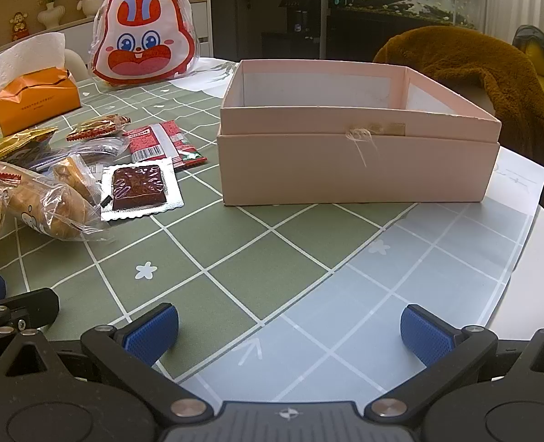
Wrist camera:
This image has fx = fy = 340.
Question: What depth does the camera see point (200, 90) at?
Answer: about 0.507 metres

Question: What depth does the camera see point (177, 101) at?
Answer: about 0.456 metres

Question: What depth does the camera see point (334, 135) at?
Answer: about 0.202 metres

Question: What depth does the camera see point (433, 380) at?
Answer: about 0.061 metres

